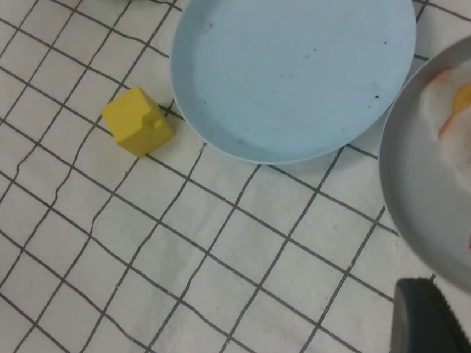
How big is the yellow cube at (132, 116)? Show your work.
Real span ≈ 4.7 cm
Edges: (119, 96), (154, 149)
Span in the image = √((154 - 119)² + (149 - 96)²) = 64 px
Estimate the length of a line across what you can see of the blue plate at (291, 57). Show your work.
Real span ≈ 18.1 cm
Edges: (171, 73), (407, 73)
Span in the image = 407 - 171 = 236 px
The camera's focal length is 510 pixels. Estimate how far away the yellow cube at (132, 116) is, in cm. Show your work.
Distance = focal length × real span / span in the image = 510 × 4.7 / 64 = 37.5 cm
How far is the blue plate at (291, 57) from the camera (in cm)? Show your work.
Distance = focal length × real span / span in the image = 510 × 18.1 / 236 = 39.1 cm
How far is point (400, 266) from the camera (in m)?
0.335
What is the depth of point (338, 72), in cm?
38.2
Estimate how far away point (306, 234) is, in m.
0.358
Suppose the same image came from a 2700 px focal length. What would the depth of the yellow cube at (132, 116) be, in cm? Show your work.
Distance = focal length × real span / span in the image = 2700 × 4.7 / 64 = 198.3 cm
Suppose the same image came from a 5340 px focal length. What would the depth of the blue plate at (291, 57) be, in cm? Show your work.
Distance = focal length × real span / span in the image = 5340 × 18.1 / 236 = 409.6 cm
